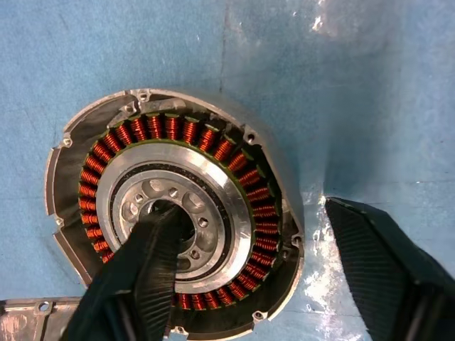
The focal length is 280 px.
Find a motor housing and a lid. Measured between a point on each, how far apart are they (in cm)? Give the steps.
Motor housing: at (210, 190), depth ≈ 9.3 cm
Lid: at (40, 306), depth ≈ 10.7 cm
Offset across the image ≈ 8.2 cm
Depth offset = 10.7 − 9.3 = 1.4 cm
Distance = √(offset across the image² + depth offset²) = √(8.2² + 1.4²) = 8.3 cm
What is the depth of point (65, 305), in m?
0.110
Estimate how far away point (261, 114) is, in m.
0.112
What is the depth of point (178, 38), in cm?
11.1
